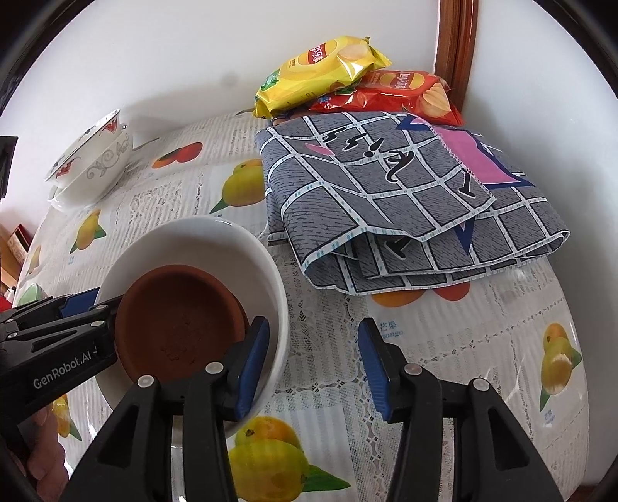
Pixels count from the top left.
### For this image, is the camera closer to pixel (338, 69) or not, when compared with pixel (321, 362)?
no

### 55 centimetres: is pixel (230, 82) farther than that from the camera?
no

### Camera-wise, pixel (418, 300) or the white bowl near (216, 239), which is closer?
The nearer one is the white bowl near (216, 239).

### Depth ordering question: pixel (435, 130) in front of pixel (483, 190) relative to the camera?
no

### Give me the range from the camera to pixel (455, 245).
About 15.4 centimetres from the camera.

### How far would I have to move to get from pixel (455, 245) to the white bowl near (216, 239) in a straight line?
Roughly 16.2 centimetres in a straight line.

